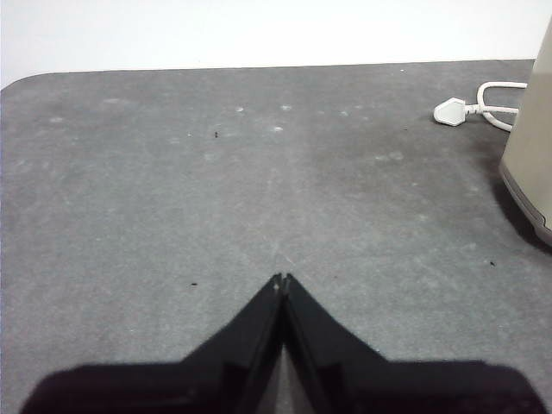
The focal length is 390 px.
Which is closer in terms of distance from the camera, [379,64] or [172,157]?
[172,157]

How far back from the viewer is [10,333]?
24.2cm

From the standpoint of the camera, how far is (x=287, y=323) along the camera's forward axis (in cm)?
10.7

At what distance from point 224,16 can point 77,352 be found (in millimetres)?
583

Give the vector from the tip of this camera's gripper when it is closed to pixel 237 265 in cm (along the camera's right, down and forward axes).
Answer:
(-3.3, 1.6, 15.8)

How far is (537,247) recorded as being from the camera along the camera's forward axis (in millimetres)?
307

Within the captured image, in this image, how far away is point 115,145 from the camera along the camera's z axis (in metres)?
0.450

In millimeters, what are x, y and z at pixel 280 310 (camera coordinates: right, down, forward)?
(-1, 29, 109)

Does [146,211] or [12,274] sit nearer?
[12,274]

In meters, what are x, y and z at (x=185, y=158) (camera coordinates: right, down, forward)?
(-0.105, -0.054, 0.426)

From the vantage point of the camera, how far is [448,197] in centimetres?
36.3

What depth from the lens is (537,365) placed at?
225mm

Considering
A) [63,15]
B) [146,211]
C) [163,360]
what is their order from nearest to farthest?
[163,360]
[146,211]
[63,15]

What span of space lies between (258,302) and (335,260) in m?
0.194

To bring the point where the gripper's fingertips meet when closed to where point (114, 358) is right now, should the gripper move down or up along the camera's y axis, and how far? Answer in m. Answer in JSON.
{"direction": "down", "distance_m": 0.061}

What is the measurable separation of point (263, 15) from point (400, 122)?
32.0cm

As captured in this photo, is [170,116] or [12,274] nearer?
[12,274]

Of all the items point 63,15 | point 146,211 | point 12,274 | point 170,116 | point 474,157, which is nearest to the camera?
point 12,274

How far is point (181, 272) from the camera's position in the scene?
28.4 centimetres

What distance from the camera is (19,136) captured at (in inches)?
18.50

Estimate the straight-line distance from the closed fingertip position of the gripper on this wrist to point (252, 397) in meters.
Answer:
0.057

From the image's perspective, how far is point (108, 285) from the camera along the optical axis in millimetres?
275

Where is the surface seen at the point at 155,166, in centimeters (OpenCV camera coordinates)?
(-13.3, -4.3, 41.0)

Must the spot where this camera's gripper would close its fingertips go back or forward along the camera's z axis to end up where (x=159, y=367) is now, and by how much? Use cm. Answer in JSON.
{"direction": "back", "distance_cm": 7.6}

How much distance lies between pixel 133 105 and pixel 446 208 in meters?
0.432

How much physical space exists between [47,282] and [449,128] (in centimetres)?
45.3

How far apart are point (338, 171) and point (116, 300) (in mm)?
241
